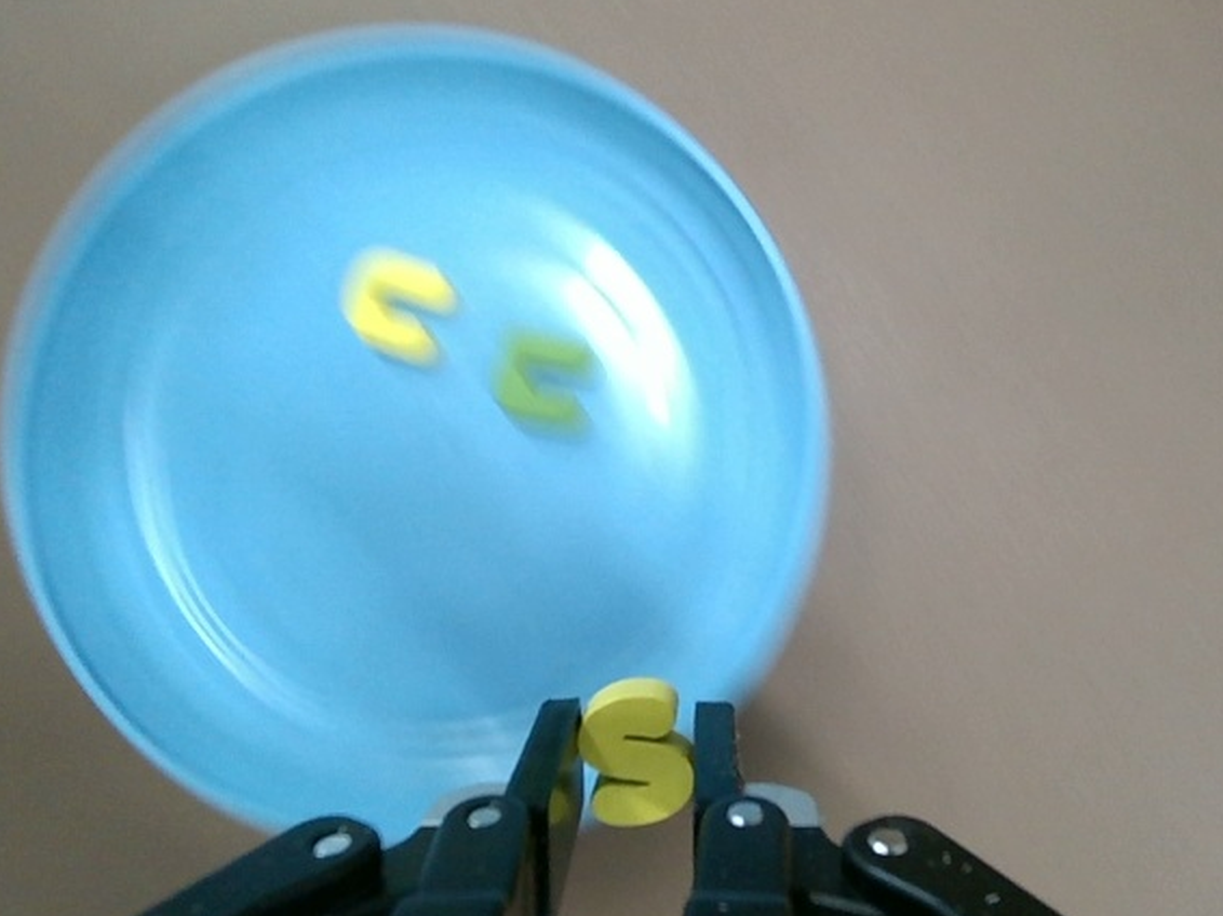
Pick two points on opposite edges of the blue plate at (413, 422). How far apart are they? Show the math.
True span: about 19.5 cm
Edges: (24, 564), (782, 266)
Span in the image = sqrt((782 - 24)^2 + (564 - 266)^2) = 814 px
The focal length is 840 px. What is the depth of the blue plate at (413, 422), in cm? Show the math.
Depth = focal length * true span / span in the image = 840 * 19.5 / 814 = 20.1 cm
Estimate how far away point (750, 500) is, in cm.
21.1
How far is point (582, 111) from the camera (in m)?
0.208
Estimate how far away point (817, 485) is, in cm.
19.9
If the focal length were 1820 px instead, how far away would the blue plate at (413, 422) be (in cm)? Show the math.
Depth = focal length * true span / span in the image = 1820 * 19.5 / 814 = 43.6 cm
